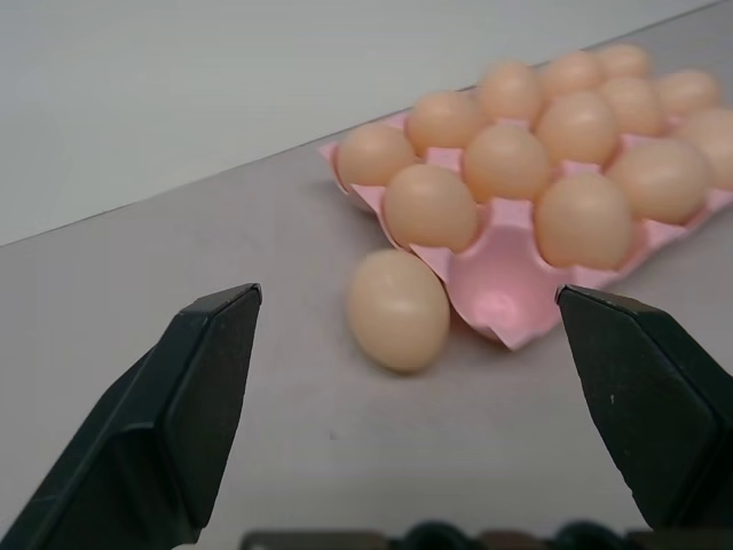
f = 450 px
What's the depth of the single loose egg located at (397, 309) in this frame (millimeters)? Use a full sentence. From the lens, the single loose egg located at (397, 309) is about 163 mm away.
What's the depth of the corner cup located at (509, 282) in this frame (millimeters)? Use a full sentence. From the lens, the corner cup located at (509, 282) is about 194 mm away.
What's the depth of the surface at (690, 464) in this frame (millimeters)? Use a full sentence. From the lens, the surface at (690, 464) is about 64 mm away.
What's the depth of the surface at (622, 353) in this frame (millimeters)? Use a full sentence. From the lens, the surface at (622, 353) is about 79 mm away.
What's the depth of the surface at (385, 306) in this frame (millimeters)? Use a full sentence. From the lens, the surface at (385, 306) is about 164 mm away.
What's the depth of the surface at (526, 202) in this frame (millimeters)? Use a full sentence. From the lens, the surface at (526, 202) is about 196 mm away.
